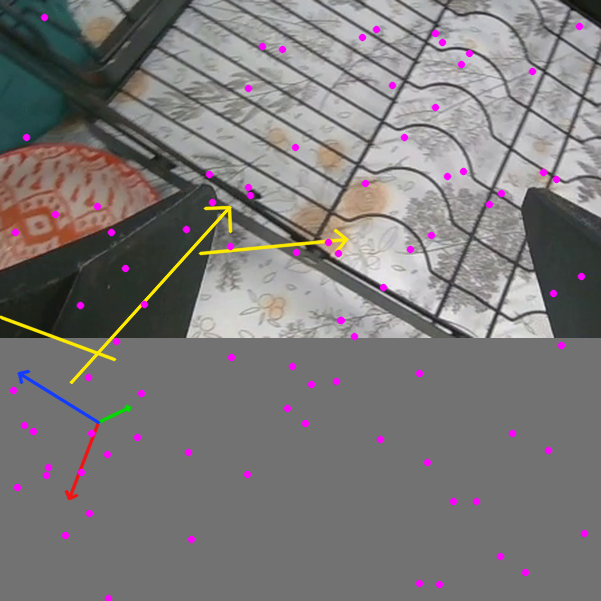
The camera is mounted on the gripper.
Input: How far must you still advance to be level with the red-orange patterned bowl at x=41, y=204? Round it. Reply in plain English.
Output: About 7 centimetres along the axis.
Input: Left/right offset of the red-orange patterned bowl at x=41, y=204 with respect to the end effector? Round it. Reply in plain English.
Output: Roughly 18 centimetres to the left.
